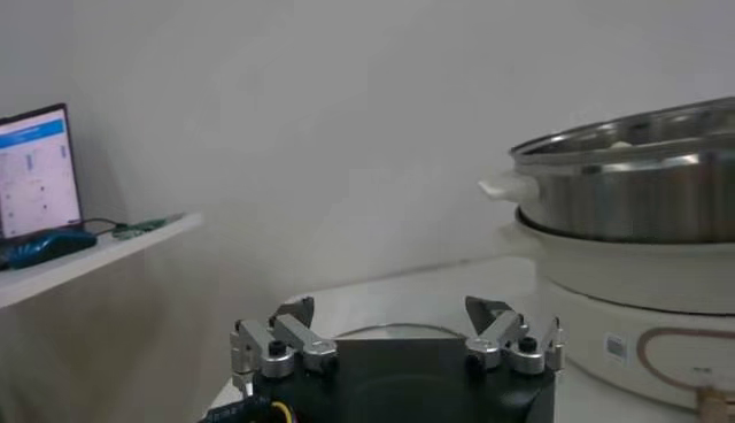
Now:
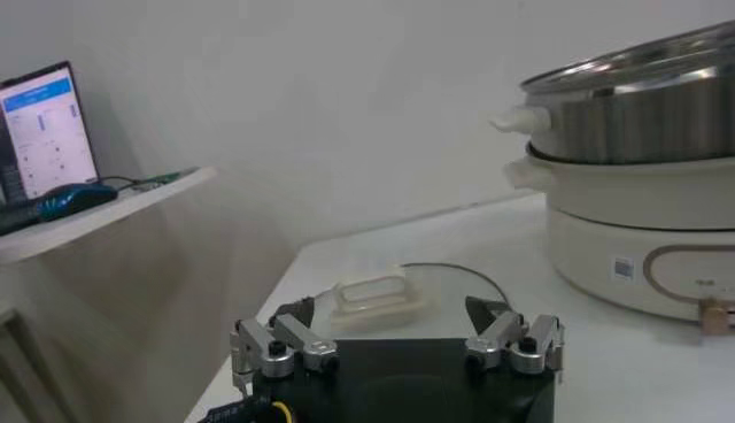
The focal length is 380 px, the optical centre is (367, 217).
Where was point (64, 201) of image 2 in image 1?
[39, 247]
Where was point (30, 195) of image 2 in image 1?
[7, 235]
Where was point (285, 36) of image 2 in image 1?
[281, 89]
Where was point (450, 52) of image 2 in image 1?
[442, 111]
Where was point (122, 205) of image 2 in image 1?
[100, 253]
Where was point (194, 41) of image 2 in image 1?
[192, 90]
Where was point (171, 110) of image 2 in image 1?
[163, 155]
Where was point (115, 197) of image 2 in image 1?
[94, 243]
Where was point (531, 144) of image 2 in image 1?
[520, 210]
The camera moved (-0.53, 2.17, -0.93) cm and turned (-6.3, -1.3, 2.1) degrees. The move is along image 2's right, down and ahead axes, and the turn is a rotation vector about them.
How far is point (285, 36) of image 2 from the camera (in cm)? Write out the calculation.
Same point in image 1: (281, 89)
Lens distortion: small
With the camera's turn undone = (281, 89) rotated by (6.3, 1.3, -2.1) degrees = (281, 45)
Parallax in y = 45 − 36 = 9 px, too small to triangulate
Estimated depth ≈ 69.5 cm
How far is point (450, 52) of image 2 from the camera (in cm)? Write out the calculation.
Same point in image 1: (442, 111)
Lens distortion: small
With the camera's turn undone = (442, 111) rotated by (6.3, 1.3, -2.1) degrees = (449, 61)
Parallax in y = 61 − 52 = 9 px, too small to triangulate
Estimated depth ≈ 66.0 cm
